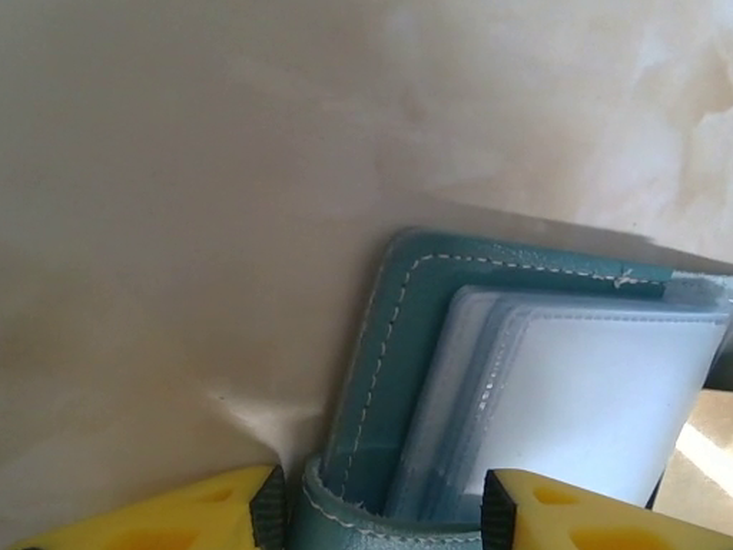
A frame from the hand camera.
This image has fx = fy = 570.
Q: Vertical misalignment, gripper frame, to the card holder @ (x=361, y=355): how much and which way in millimetres? A rough figure will do. Digits only. Count down as positive.
A: -26
Q: Which direction and how far sideways to align the fingertips with the card holder @ (x=361, y=355) in millimetres? A rough figure will do. Digits only. Positive means right.
A: -4
Q: I'd like the distance from the camera to the card holder @ (x=361, y=355). Use millimetres. A rough figure will do. Digits only.
A: 83
